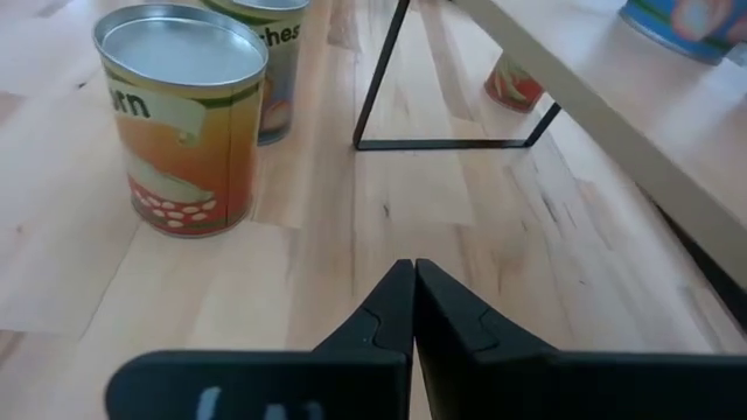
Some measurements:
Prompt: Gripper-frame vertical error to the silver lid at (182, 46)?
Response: Up 0.067 m

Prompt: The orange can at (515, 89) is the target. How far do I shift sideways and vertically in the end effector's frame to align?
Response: Right 0.137 m, up 0.038 m

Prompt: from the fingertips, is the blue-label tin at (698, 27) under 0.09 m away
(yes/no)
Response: No

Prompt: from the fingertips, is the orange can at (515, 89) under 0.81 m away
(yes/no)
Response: Yes

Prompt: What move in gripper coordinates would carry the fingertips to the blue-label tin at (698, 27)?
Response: Right 0.161 m, up 0.079 m, forward 0.130 m

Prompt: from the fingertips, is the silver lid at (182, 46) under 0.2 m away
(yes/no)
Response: Yes

